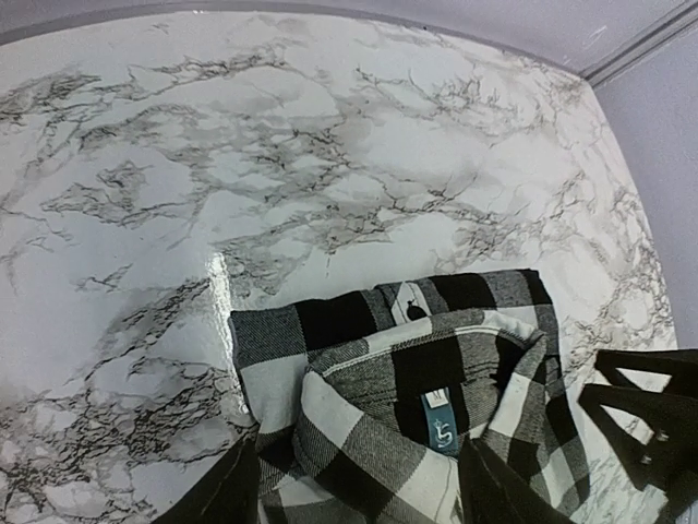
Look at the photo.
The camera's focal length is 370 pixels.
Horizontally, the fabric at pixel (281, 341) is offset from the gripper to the left.
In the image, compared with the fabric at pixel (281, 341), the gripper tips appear lower.
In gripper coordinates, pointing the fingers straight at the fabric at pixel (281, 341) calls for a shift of 1.5 inches to the left and 0.8 inches down.
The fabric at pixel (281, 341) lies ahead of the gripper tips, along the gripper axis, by 3.4 inches.
